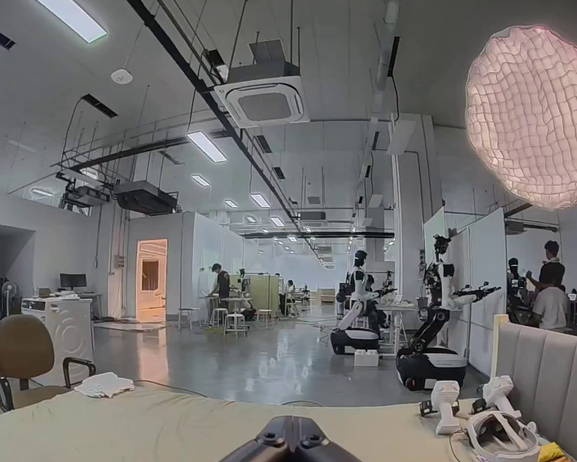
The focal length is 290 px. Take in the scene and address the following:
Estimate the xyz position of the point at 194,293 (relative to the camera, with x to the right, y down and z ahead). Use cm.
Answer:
(-237.8, 149.6, 696.3)

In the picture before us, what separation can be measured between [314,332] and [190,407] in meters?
5.203

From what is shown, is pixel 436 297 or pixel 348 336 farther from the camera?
pixel 348 336

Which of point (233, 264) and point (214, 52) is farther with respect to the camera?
point (233, 264)

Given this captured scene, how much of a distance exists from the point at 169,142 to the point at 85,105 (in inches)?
113.17

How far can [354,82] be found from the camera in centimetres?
556.5

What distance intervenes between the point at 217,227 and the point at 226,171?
1569 mm

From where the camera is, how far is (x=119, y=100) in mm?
5659

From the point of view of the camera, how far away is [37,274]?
17.232ft

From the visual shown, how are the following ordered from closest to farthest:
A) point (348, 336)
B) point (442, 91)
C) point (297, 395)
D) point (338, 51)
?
point (297, 395), point (348, 336), point (338, 51), point (442, 91)

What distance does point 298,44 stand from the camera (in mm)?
4621

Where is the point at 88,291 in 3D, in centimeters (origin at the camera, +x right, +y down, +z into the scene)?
(-540.2, 136.3, 656.7)

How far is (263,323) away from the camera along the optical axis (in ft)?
22.404

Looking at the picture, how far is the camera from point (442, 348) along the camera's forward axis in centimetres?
262.0

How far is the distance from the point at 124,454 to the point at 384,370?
125.24 inches

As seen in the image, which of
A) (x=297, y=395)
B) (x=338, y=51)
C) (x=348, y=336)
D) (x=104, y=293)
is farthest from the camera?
(x=104, y=293)

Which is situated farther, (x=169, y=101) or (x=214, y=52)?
(x=169, y=101)

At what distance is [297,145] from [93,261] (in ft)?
21.293

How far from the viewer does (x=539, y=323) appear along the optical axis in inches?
92.38

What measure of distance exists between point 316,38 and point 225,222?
17.667 ft

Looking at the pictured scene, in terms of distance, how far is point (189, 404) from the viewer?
1025 mm

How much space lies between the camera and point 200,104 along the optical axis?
5986 millimetres

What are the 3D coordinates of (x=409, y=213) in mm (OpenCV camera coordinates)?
(2629, -467, 6054)
